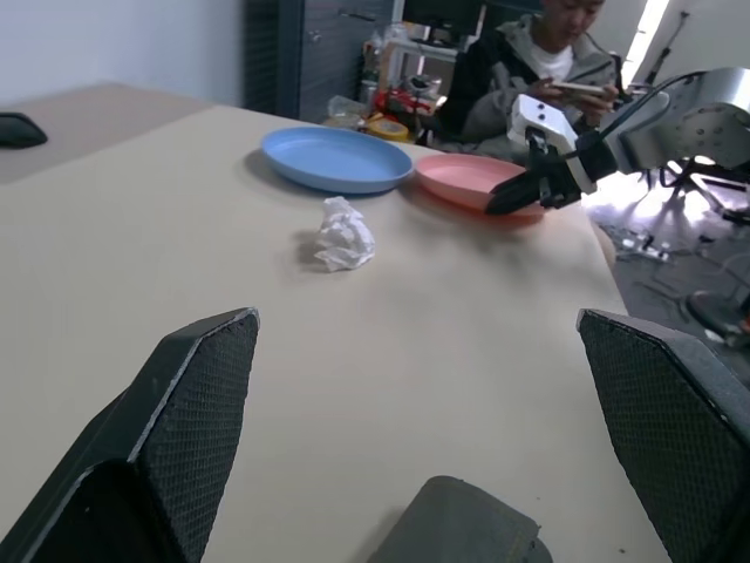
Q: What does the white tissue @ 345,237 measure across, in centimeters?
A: roughly 4.8 centimeters
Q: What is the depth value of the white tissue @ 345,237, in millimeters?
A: roughly 387 millimeters
